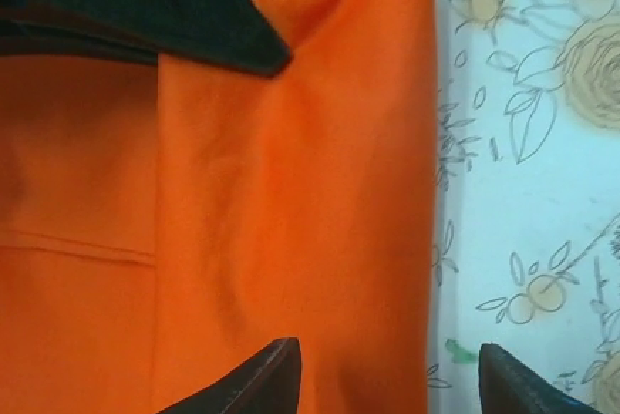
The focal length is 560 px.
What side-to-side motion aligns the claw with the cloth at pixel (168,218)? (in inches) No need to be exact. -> left 3 inches
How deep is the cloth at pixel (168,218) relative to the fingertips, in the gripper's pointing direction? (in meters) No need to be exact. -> approx. 0.05 meters
